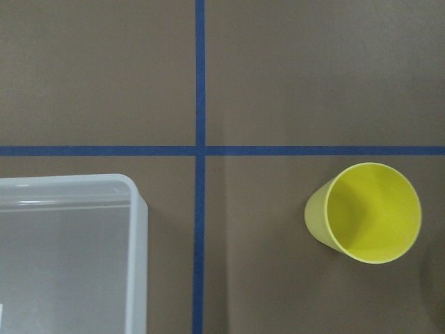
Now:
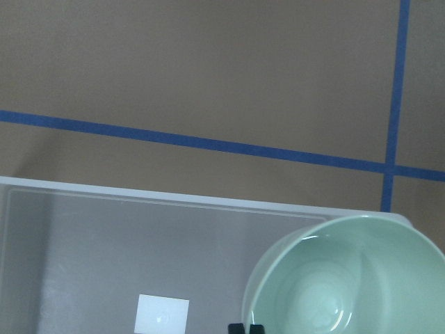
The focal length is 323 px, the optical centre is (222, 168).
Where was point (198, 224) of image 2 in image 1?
out of view
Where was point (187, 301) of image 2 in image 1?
out of view
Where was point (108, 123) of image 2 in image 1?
out of view
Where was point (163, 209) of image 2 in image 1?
out of view
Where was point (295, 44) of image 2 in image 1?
[68, 29]
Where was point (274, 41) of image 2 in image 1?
[48, 27]
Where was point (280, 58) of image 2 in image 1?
[54, 41]
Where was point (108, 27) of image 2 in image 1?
out of view
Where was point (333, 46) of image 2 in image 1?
[105, 29]
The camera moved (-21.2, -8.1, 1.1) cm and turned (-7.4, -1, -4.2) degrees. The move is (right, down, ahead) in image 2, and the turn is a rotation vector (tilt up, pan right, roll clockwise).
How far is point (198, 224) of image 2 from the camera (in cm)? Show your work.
In image 1: out of view, so can't triangulate
Depth by eye: about 29.6 cm
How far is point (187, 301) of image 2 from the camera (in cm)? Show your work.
In image 1: out of view, so can't triangulate
Depth by eye: about 29.2 cm
